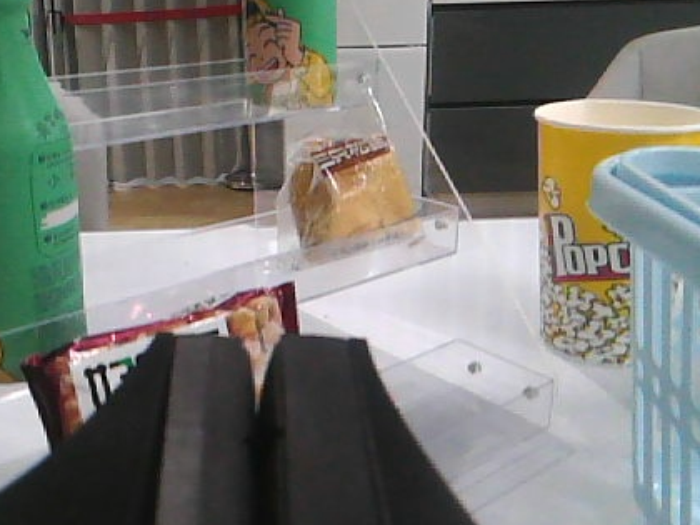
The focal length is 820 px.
Stitching this image onto the left end of a panorama, would the popcorn cup sit nearer the stitch line than the far edge?
[A] no [B] yes
Answer: [B] yes
Which way should the popcorn cup slide to get farther from the centre of the photo, right or left?
[A] right [B] left
Answer: [A] right
